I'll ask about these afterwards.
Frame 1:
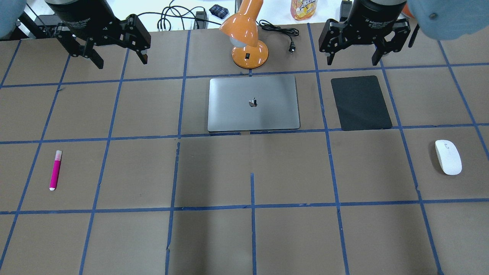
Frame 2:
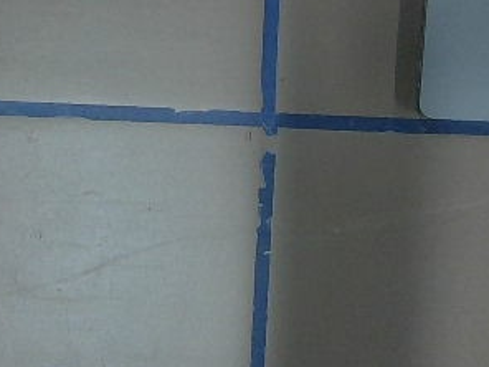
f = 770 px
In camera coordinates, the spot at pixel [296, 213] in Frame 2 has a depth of 53 cm.
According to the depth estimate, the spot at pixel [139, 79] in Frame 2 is 51 cm from the camera.
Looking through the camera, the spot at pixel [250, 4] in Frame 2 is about 50 cm away.
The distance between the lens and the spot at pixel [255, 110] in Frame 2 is 52 cm.
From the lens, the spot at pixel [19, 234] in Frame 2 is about 53 cm away.
